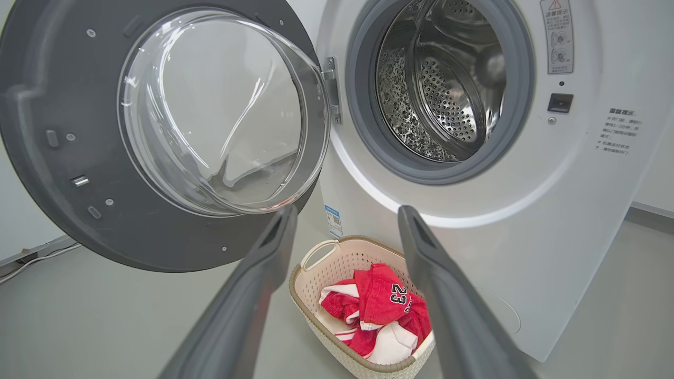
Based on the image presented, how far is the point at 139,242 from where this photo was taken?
0.990 feet

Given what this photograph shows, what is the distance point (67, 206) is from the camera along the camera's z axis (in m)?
0.246

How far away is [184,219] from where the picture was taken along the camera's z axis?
0.340m

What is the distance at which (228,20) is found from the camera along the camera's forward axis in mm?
365

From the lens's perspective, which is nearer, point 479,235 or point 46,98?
point 46,98

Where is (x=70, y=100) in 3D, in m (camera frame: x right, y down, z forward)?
(-0.251, -0.101, 0.234)

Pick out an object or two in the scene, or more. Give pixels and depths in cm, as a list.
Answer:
- jersey [379, 311]: 49.9 cm
- basket [300, 294]: 54.7 cm
- steel perforated drum [442, 94]: 75.6 cm

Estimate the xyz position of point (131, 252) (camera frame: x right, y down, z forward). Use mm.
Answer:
(-239, 54, 297)

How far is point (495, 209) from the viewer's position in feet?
1.344

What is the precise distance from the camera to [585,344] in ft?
1.621

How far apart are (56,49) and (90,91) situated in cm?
4.1

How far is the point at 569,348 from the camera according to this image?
1.617ft

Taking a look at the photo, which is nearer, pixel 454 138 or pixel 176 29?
pixel 176 29

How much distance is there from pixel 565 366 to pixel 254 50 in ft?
2.617

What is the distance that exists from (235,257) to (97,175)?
0.205 meters

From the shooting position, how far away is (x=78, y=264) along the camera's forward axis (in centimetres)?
93.1

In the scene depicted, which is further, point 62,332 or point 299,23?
point 62,332

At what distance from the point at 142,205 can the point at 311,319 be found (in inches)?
12.47
